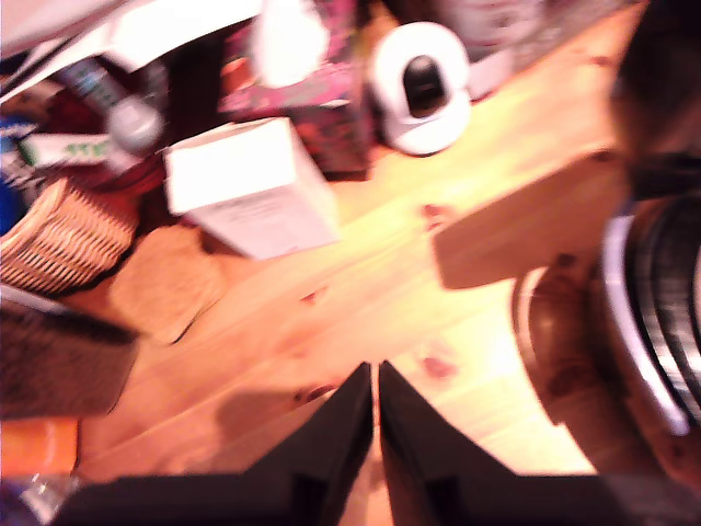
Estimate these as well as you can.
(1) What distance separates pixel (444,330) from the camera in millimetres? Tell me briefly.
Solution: About 431 millimetres from the camera.
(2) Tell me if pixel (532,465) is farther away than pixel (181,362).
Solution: No.
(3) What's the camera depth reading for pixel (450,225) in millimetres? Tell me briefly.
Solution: Roughly 457 millimetres.
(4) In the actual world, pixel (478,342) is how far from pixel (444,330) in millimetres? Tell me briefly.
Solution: Roughly 30 millimetres.
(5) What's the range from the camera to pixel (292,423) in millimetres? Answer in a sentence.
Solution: The camera is 438 millimetres from pixel (292,423).
